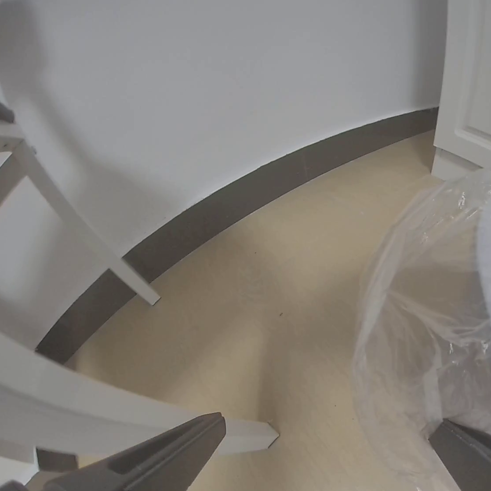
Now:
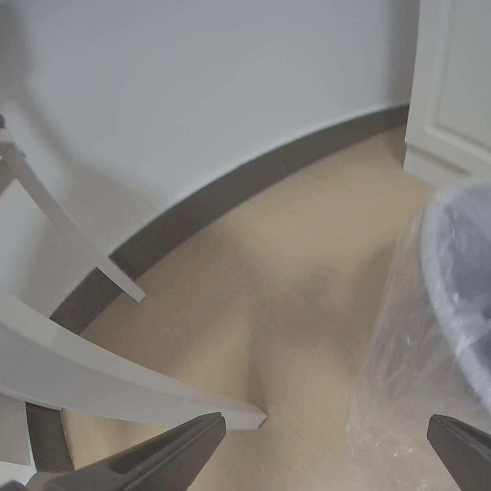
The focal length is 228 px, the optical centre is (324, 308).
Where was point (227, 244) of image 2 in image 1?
[245, 248]
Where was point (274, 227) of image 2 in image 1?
[295, 231]
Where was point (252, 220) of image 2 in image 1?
[272, 224]
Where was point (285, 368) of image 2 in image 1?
[300, 383]
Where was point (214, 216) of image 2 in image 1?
[233, 219]
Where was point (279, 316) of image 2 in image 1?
[297, 326]
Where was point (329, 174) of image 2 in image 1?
[352, 178]
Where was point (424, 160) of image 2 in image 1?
[454, 165]
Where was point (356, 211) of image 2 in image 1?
[381, 217]
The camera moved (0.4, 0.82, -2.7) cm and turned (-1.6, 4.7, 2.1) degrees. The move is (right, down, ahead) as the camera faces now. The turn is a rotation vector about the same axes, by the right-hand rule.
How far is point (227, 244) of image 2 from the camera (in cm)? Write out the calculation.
In image 1: (245, 248)
Lens distortion: too large to triangulate
Estimated depth ≈ 46.7 cm
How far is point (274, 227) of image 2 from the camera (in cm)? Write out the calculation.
In image 1: (295, 231)
Lens distortion: small
Without the rotation = (295, 231) rotated by (1.6, -4.7, -2.1) degrees = (272, 224)
Disparity in y = 224 - 227 = -3 px, too small to triangulate
Estimated depth ≈ 48.1 cm
